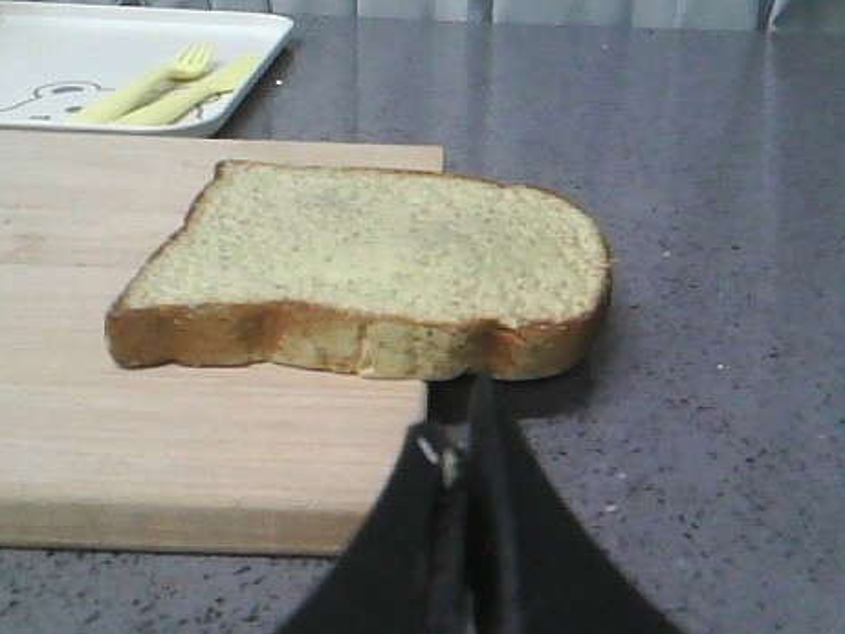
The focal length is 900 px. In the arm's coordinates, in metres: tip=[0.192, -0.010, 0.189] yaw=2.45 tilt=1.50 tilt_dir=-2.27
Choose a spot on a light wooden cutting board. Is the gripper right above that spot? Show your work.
Light wooden cutting board: at (15, 354)
Spot straight below the gripper: below the picture
Error right in the picture ~ -0.126 m
Error up in the picture ~ 0.128 m
Picture right, in the arm's axes = (cos(yaw), sin(yaw)) = (cos(2.45), sin(2.45)) = (-0.770, 0.638)
Picture up, in the arm's axes = (-sin(yaw), cos(yaw)) = (-0.638, -0.770)
Move = error right * picture right + error up * picture up = -0.126 * (-0.770, 0.638) + 0.128 * (-0.638, -0.770) = (0.015, -0.179) m
New position = tip + move = (0.192, -0.010) + (0.015, -0.179) = (0.207, -0.189) m
Distance to move = sqrt(0.015**2 + (-0.179)**2) = 0.180 m
Lined up (within 0.02 m)? 0.180 >= 0.02, so no
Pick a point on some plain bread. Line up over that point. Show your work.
Plain bread: at (382, 272)
Spot straight below the gripper: below the picture
Error right in the picture ~ -0.024 m
Error up in the picture ~ 0.154 m
Picture right, in the arm's axes = (cos(yaw), sin(yaw)) = (cos(2.45), sin(2.45)) = (-0.770, 0.638)
Picture up, in the arm's axes = (-sin(yaw), cos(yaw)) = (-0.638, -0.770)
Move = error right * picture right + error up * picture up = -0.024 * (-0.770, 0.638) + 0.154 * (-0.638, -0.770) = (-0.080, -0.134) m
New position = tip + move = (0.192, -0.010) + (-0.080, -0.134) = (0.112, -0.144) m
Distance to move = sqrt((-0.080)**2 + (-0.134)**2) = 0.156 m
Already lined up (within 0.02 m)? 0.156 >= 0.02, so no
